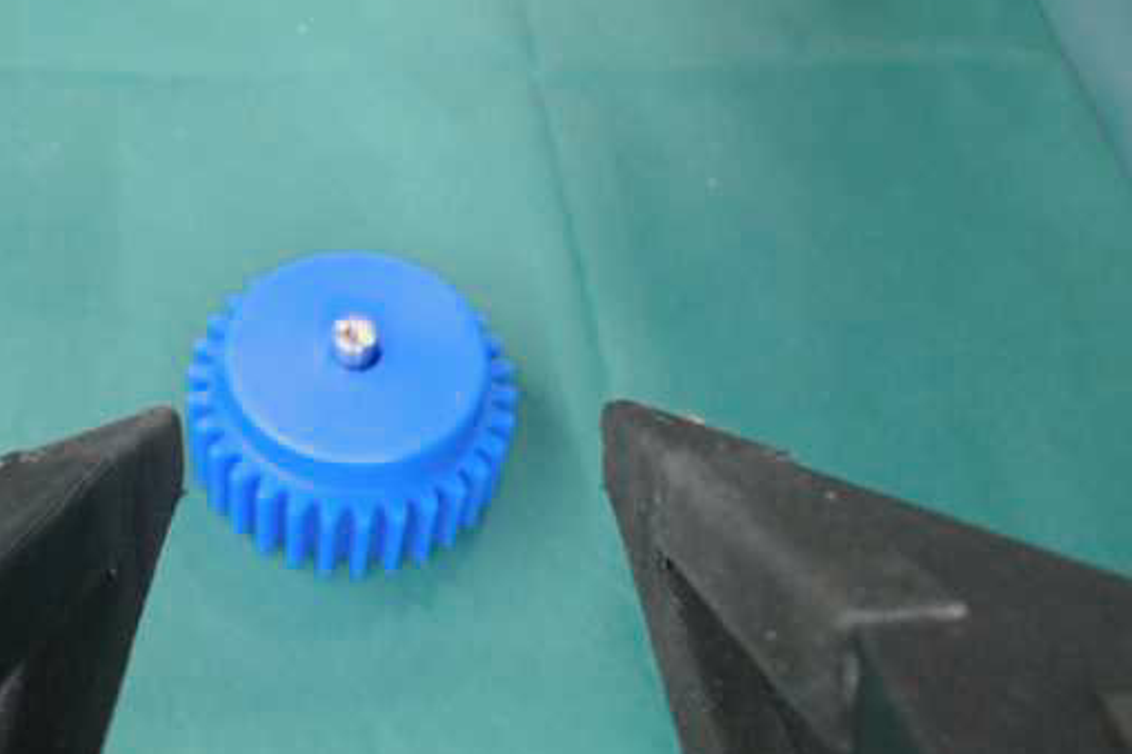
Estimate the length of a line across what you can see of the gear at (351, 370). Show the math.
Physical span ~ 9.4 cm
Endpoints: (351, 252), (351, 572)
Apparent span = 572 - 252 = 320 px
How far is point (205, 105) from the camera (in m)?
0.505
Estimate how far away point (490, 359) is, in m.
0.410
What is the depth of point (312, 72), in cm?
52.0
